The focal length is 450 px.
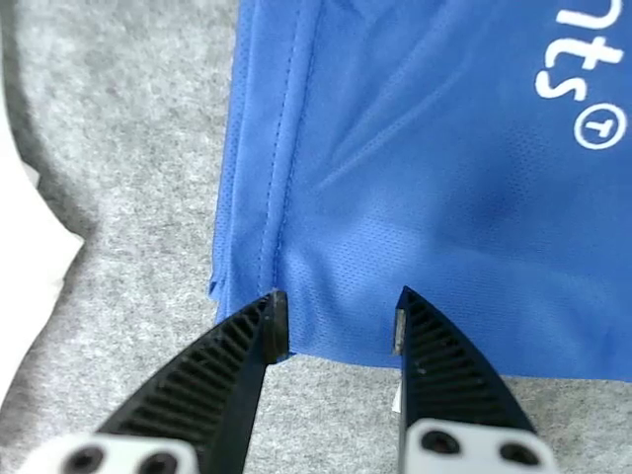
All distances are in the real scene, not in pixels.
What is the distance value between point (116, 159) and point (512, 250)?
0.430ft

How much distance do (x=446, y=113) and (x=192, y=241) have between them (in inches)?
3.54

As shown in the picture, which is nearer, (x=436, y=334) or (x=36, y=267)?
(x=436, y=334)

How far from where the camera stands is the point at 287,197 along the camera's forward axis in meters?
0.142

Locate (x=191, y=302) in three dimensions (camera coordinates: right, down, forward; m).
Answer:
(-0.041, 0.026, 0.164)

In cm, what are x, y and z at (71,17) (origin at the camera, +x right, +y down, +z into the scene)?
(-6.0, -5.6, 11.7)

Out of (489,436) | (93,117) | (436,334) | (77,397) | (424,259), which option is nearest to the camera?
(489,436)

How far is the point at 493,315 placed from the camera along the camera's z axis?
0.164 meters

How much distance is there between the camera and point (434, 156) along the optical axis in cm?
13.6

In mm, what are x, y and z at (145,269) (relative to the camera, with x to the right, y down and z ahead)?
(-55, 13, 156)

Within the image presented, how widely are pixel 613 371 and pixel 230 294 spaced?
15.1 centimetres

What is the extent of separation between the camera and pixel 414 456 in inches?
2.83

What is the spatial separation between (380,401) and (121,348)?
10.7 cm

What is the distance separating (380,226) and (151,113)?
78mm

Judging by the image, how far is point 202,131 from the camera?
133 mm

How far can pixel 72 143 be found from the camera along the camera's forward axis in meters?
0.133

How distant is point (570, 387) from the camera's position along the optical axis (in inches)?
7.44

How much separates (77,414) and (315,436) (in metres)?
0.103

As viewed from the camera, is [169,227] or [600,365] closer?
[169,227]

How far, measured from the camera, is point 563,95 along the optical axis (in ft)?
0.419

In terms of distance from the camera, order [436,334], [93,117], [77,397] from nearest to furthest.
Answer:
[436,334] → [93,117] → [77,397]

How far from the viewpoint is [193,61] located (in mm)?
123

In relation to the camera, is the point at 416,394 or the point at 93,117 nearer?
the point at 416,394
